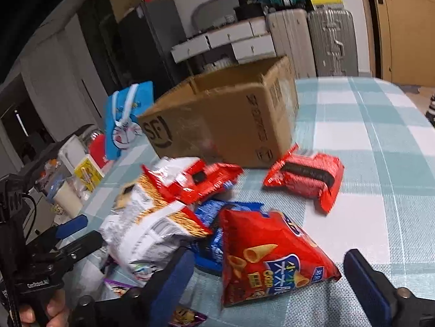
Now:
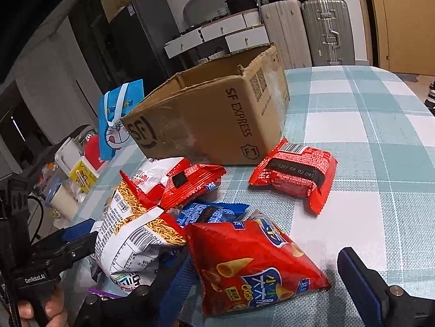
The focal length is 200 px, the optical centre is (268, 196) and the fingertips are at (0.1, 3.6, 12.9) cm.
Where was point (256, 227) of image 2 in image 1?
[279, 217]
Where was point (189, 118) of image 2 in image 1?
[208, 120]
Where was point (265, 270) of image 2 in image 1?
[287, 256]
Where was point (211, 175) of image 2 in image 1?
[229, 174]
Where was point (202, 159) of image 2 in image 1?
[217, 160]
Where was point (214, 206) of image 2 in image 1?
[231, 204]
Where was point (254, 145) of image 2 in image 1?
[268, 149]
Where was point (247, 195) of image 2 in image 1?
[261, 195]
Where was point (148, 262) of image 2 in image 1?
[168, 252]
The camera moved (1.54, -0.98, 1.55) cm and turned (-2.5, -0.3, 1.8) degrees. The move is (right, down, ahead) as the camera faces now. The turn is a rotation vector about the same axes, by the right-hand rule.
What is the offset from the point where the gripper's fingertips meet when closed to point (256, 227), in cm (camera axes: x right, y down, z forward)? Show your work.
In image 1: (279, 217)
Lens distortion: small
Without the rotation = (279, 217) rotated by (2.5, 0.3, -1.8) degrees = (281, 208)
Disparity in x = 281 − 256 = 25 px
Pixels from centre = 281 − 268 = 13 px
Depth = (focal length × move right − pixels from centre × move ahead) / disparity = (200 × 1.54 − 13 × 1.55) / 25 = (308 − 20.15) / 25 = 287.85 / 25 = 11.5 cm
Right of the camera = (x − centre x) × depth / focal length = (256 − 268) × 11.5 / 200 = -0.7 cm
Down from the camera = (y − centre y) × depth / focal length = (227 − 196) × 11.5 / 200 = 1.8 cm
From the fingertips = (right, down, depth) − fingertips = (-0.7, 1.8, 11.5) − (0.1, 3.6, 12.9) = (-0.8, -1.8, -1.4) cm
Is that point where the fingertips would close? no
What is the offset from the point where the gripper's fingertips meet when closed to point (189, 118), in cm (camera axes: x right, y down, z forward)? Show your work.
In image 1: (208, 120)
Lens distortion: too large to triangulate
Estimated depth ≈ 20.1 cm
Right of the camera ≈ -8.9 cm
Down from the camera ≈ -8.9 cm
From the fingertips = (right, down, depth) − fingertips = (-8.9, -8.9, 20.1) − (0.1, 3.6, 12.9) = (-9.0, -12.5, 7.2) cm
Is that point where the fingertips would close? no
